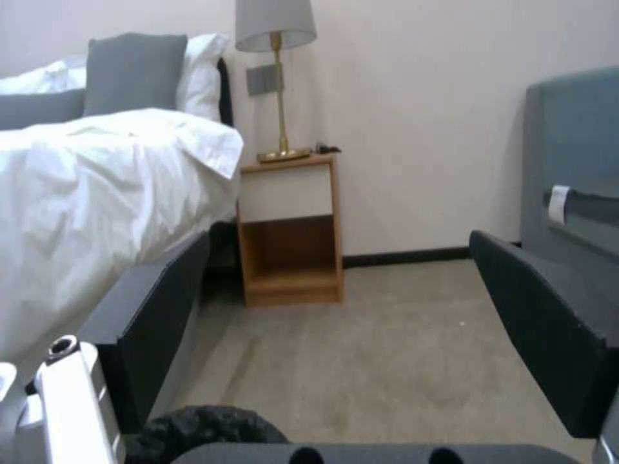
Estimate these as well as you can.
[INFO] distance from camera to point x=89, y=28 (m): 1.53
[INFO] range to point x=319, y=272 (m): 1.38
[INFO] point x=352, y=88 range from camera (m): 1.45
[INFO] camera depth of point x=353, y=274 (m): 1.52
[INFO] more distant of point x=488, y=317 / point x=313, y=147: point x=313, y=147
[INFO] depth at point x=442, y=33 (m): 1.36
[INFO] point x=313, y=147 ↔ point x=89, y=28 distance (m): 1.18
